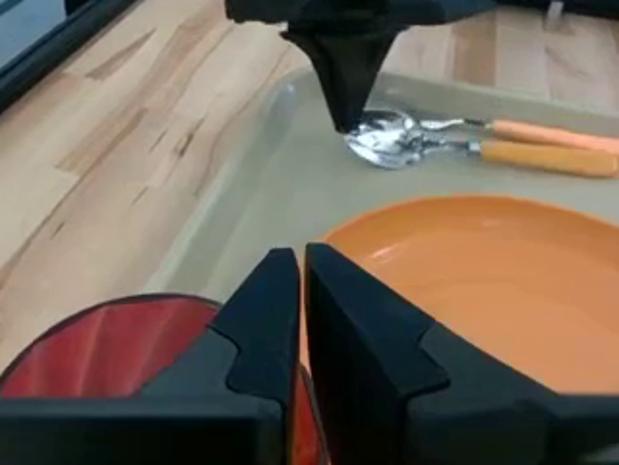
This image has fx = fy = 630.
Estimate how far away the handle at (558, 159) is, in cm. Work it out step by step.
Physical span ≈ 9.3 cm
Edge pixels: (480, 150), (618, 167)
Span in pixels = √((618 − 480)² + (167 − 150)²) = 139 px
Distance from the camera = focal length × physical span / span in pixels = 630 × 9.3 / 139 = 42.2 cm
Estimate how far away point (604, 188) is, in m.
0.425
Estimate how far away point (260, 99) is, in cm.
50.8
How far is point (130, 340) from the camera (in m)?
0.182
